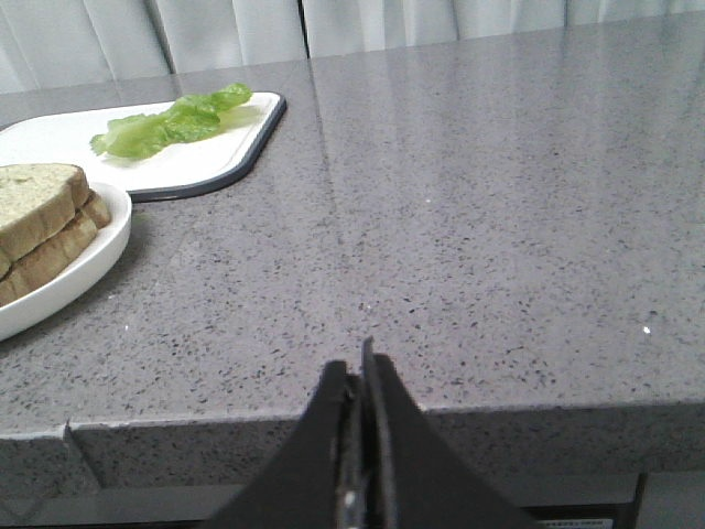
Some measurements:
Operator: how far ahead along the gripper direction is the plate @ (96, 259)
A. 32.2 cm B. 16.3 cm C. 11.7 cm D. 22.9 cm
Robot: B. 16.3 cm
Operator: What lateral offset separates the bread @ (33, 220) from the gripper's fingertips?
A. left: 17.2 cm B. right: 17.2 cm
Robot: A. left: 17.2 cm
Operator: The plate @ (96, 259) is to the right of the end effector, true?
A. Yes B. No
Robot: B. No
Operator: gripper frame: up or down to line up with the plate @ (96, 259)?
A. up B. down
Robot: B. down
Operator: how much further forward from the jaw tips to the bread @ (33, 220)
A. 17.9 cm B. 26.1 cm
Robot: A. 17.9 cm
